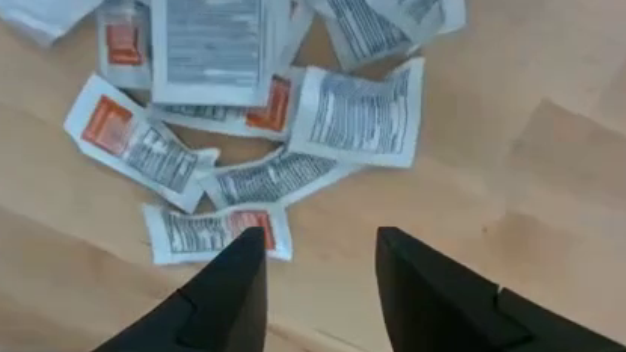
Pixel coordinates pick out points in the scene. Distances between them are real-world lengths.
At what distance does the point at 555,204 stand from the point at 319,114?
0.347 feet

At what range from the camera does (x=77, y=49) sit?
19.1cm

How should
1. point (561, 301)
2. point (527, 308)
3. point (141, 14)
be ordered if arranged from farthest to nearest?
1. point (561, 301)
2. point (141, 14)
3. point (527, 308)

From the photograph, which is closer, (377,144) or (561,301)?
(377,144)

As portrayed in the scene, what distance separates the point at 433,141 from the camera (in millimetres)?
198

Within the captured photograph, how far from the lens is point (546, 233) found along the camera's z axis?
21.1 centimetres

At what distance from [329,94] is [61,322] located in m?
0.171

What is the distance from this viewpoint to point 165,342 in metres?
0.059

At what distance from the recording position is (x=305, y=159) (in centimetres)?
20.1

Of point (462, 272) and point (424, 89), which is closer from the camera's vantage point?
point (462, 272)

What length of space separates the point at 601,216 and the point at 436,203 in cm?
6.7

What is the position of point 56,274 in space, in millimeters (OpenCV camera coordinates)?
(-121, 46, 223)

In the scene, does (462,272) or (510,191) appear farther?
(510,191)

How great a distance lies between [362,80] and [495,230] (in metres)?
0.087

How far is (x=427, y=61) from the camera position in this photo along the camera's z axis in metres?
0.188

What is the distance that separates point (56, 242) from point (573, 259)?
22.8 centimetres

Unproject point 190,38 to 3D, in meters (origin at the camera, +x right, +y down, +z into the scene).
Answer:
(-0.045, -0.051, 0.178)

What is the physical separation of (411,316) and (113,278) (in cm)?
17.5

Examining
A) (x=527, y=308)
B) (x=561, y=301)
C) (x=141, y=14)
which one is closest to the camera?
(x=527, y=308)

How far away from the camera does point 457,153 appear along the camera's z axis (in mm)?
199

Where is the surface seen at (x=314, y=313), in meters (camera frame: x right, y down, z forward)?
(0.000, 0.063, 0.226)

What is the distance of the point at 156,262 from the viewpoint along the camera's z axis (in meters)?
0.219

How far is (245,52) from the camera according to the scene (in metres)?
0.181
